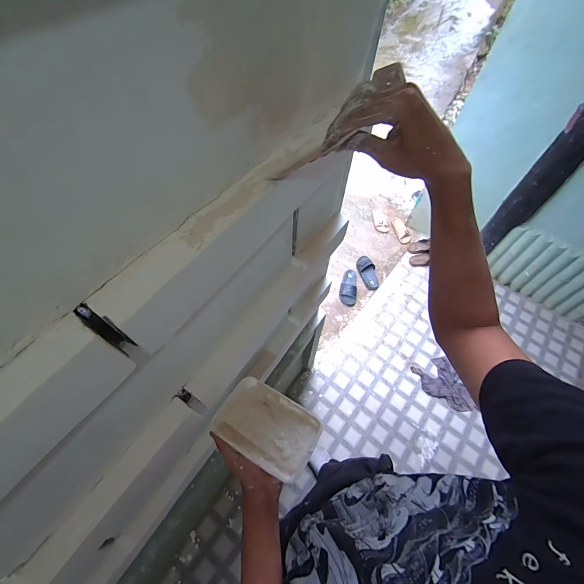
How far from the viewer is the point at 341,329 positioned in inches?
68.65

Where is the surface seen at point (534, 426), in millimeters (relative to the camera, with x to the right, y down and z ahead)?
(218, 121, 260)

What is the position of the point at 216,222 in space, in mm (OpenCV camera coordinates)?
(-80, -73, 305)

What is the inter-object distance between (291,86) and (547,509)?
1.478 ft

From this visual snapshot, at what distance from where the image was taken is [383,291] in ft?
6.327

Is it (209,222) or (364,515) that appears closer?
(209,222)

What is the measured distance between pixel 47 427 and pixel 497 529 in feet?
1.233

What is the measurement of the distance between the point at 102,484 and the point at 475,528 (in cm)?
45.7

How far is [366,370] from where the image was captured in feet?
5.310

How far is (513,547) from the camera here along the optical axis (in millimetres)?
207

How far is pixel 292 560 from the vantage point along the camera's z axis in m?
0.397

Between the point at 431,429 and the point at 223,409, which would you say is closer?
the point at 223,409

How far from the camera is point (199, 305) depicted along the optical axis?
0.333 metres

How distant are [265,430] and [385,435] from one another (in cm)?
115.0

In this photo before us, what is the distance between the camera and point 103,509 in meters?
0.399

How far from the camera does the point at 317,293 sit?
3.033 ft

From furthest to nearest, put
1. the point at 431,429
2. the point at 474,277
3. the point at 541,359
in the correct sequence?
the point at 541,359, the point at 431,429, the point at 474,277

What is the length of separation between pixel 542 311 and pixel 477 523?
2123mm

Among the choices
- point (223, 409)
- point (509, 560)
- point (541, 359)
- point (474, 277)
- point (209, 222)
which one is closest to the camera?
point (509, 560)

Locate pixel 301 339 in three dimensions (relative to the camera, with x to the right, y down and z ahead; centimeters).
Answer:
(3.9, 18.6, 113.6)

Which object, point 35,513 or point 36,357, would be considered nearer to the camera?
point 36,357

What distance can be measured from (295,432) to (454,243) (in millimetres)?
389

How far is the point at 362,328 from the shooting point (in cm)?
174.5
